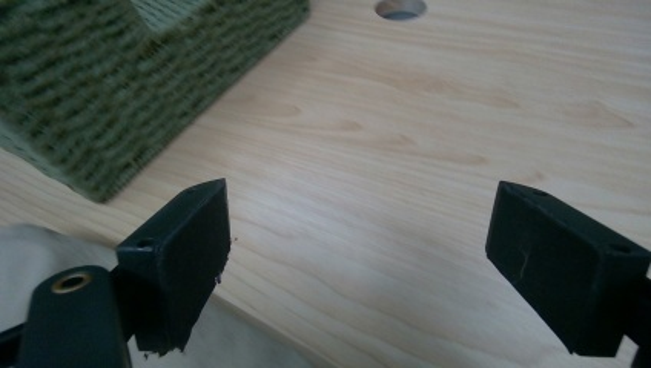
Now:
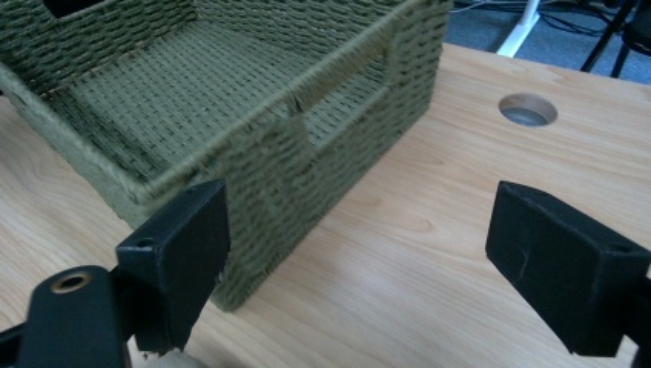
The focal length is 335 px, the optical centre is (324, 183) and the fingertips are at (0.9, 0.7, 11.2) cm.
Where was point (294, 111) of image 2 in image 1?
out of view
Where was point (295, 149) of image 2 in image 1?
[124, 24]
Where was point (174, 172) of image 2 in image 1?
out of view
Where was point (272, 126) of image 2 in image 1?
out of view
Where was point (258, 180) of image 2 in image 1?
[83, 51]
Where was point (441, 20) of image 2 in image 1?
out of view
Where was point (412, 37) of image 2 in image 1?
out of view
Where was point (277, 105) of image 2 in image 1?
out of view
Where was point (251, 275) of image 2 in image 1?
[115, 164]
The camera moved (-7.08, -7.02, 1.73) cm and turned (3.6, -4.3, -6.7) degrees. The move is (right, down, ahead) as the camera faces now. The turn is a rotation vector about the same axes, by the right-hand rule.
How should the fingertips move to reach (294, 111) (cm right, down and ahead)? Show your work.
Match in image 1: out of view, so can't triangulate
Depth ≈ 16.7 cm
Right of the camera = (x - centre x) × depth / focal length = (294 - 324) × 16.7 / 335 = -1.5 cm
Down from the camera = (y - centre y) × depth / focal length = (111 - 183) × 16.7 / 335 = -3.6 cm
Offset = (right, down, depth) - fingertips = (-1.5, -3.6, 16.7) - (0.9, 0.7, 11.2) = (-2.4, -4.3, 5.5) cm
If I closed now, would that point be between the fingertips? no
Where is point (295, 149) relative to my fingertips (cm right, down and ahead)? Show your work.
Match in image 1: (124, 24)
Lens distortion: small
Without the rotation = (124, 24) rotated by (-3.6, 4.3, 6.7) degrees = (179, 35)
Shift in x = 179 - 295 = -116 px
Pixels from centre = 179 - 324 = -145 px
Depth = (focal length × move right - pixels from centre × move ahead) / shift = (335 × (-7.08) - (-145) × 1.73) / (-116) = (-2371.8 - (-250.85)) / (-116) = -2120.95 / (-116) = 18.3 cm
Right of the camera = (x - centre x) × depth / focal length = (295 - 324) × 18.3 / 335 = -1.6 cm
Down from the camera = (y - centre y) × depth / focal length = (149 - 183) × 18.3 / 335 = -1.9 cm
Offset = (right, down, depth) - fingertips = (-1.6, -1.9, 18.3) - (0.9, 0.7, 11.2) = (-2.5, -2.6, 7.1) cm
If I closed now, would that point be between the fingertips? no
